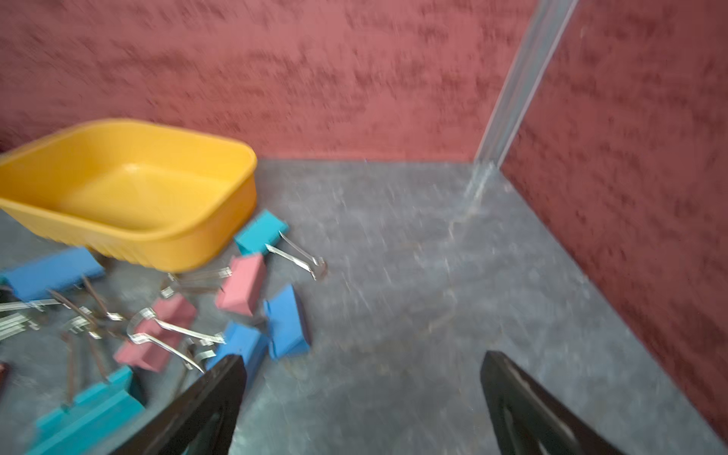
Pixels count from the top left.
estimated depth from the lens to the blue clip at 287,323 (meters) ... 0.225
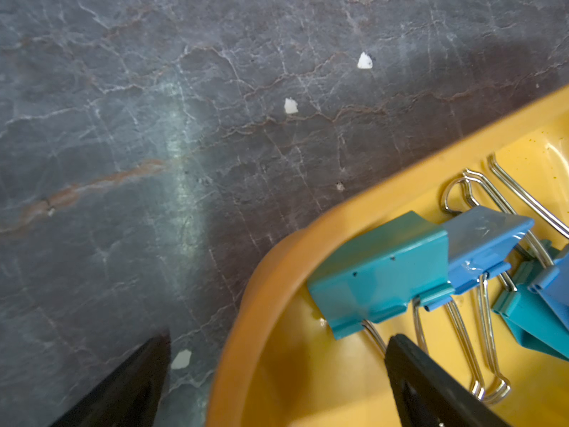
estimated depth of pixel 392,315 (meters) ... 0.102
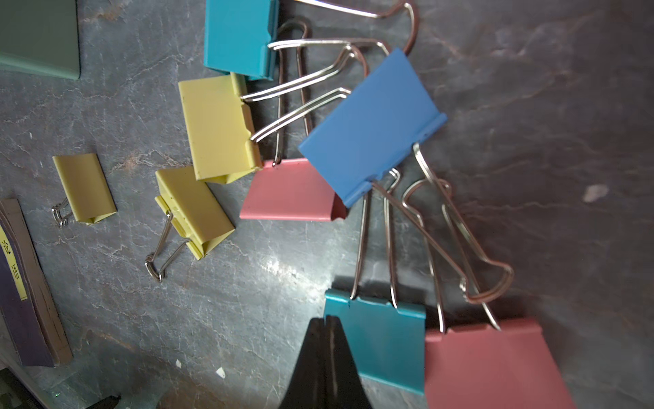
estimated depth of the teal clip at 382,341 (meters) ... 0.113
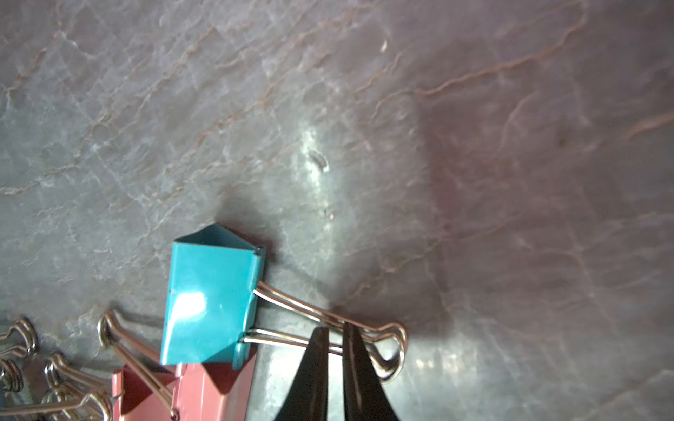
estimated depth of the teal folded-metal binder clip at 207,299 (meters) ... 0.095
